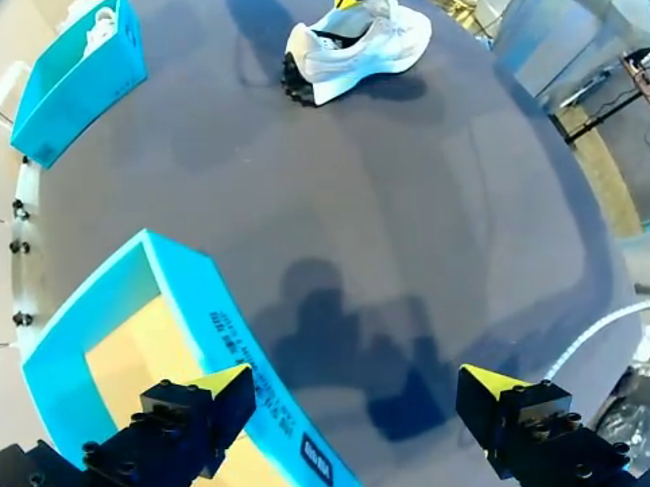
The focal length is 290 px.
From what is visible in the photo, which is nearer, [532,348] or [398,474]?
[398,474]

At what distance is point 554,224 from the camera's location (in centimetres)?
35.3

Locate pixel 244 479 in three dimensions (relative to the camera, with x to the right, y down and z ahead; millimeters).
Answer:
(-120, 310, 274)

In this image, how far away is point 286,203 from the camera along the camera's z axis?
35.5 centimetres

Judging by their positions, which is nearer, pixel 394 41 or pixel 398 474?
pixel 398 474

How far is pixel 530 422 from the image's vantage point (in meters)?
0.051

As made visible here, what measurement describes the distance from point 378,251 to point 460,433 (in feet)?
0.912

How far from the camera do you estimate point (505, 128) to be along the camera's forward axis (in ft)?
1.267

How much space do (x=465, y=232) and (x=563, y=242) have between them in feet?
0.650

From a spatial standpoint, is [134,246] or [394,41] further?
[394,41]

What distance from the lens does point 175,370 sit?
30.6 centimetres

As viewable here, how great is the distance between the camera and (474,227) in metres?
0.350

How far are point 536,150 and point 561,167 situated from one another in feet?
0.221

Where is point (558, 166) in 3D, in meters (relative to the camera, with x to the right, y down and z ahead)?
(0.417, -0.151, 0.376)

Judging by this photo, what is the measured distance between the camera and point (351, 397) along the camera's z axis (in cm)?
30.6

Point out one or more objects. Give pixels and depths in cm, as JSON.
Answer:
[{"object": "shoe", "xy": [359, 46], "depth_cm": 31.2}]

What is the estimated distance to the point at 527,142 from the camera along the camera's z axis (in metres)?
0.383

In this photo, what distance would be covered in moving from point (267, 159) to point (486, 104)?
37.6cm
